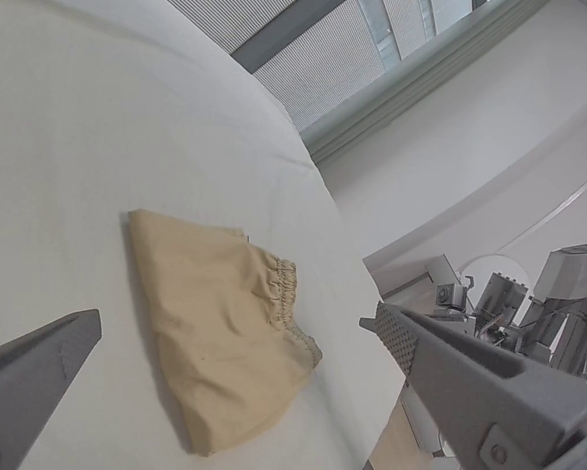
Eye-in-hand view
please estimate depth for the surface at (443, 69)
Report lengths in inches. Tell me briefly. The estimated depth of the surface at (443, 69) from the camera is 69 in.
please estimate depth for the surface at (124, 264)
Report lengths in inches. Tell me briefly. The estimated depth of the surface at (124, 264) from the camera is 10 in.
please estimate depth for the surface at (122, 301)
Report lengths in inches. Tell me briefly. The estimated depth of the surface at (122, 301) from the camera is 10 in.
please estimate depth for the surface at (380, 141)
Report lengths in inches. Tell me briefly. The estimated depth of the surface at (380, 141) from the camera is 83 in.
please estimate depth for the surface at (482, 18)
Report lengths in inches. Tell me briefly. The estimated depth of the surface at (482, 18) from the camera is 58 in.
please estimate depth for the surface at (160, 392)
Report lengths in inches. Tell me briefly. The estimated depth of the surface at (160, 392) from the camera is 9 in.
